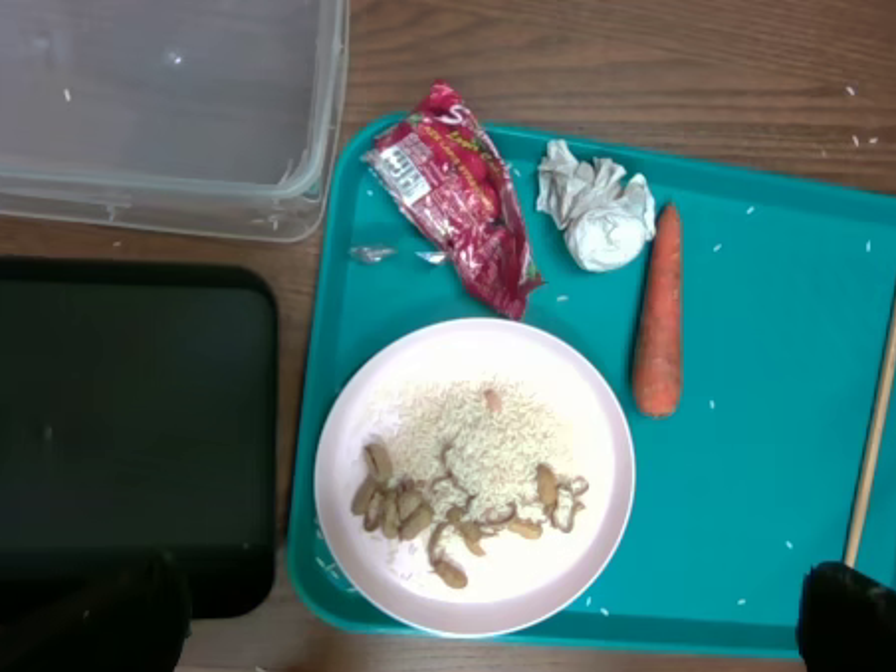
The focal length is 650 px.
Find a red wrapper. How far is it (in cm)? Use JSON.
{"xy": [439, 165], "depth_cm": 36.8}
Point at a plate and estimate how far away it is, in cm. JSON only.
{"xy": [536, 573], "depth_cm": 39.1}
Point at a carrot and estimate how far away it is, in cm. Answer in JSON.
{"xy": [659, 347], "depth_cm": 38.2}
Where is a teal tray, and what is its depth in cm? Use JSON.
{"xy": [752, 458], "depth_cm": 41.7}
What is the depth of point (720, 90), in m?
0.411
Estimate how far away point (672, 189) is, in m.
0.403
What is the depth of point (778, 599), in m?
0.423
